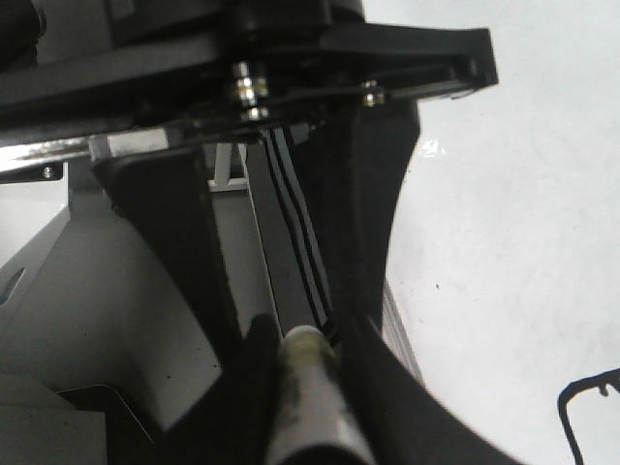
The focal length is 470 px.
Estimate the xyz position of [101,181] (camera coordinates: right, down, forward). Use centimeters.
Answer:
(-5.1, -1.0, 11.5)

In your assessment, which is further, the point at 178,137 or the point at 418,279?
the point at 418,279

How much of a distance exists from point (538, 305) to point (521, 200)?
6.2 centimetres

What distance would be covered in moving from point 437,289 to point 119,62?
0.235 m

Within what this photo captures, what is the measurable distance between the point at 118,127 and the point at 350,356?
7.5 centimetres

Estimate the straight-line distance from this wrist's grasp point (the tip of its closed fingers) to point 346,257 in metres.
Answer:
0.033

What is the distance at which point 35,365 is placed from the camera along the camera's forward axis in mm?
1096

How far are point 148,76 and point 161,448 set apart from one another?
0.239 feet

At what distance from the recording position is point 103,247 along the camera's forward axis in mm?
1289

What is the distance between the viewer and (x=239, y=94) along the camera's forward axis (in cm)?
10.4

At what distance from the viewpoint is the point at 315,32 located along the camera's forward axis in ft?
0.342

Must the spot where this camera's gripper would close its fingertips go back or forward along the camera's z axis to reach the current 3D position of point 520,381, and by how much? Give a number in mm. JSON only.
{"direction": "forward", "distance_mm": 134}

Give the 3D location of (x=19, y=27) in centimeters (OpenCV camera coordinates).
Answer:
(-14.7, -9.7, 23.8)

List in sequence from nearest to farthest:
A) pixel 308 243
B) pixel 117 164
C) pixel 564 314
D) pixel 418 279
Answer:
pixel 117 164 → pixel 564 314 → pixel 418 279 → pixel 308 243

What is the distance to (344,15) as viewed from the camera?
0.110 meters

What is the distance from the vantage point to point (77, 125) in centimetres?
10.9

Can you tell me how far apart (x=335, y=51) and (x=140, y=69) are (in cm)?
4.3

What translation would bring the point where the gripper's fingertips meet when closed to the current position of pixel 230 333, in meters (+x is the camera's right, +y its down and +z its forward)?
(-0.022, -0.003, 0.006)

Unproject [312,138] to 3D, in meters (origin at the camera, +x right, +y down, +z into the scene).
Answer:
(0.000, -0.026, 0.147)

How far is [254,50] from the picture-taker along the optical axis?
0.101 m

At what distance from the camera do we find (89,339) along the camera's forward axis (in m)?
1.164

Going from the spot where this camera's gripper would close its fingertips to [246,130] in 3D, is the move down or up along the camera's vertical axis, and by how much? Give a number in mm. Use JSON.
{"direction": "up", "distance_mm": 54}

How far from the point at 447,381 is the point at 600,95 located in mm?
186

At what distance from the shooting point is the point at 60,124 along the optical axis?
0.107 meters

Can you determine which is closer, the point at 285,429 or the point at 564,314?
the point at 285,429

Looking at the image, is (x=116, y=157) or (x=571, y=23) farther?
(x=571, y=23)

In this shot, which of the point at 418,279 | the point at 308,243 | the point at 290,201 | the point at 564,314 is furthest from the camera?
the point at 290,201
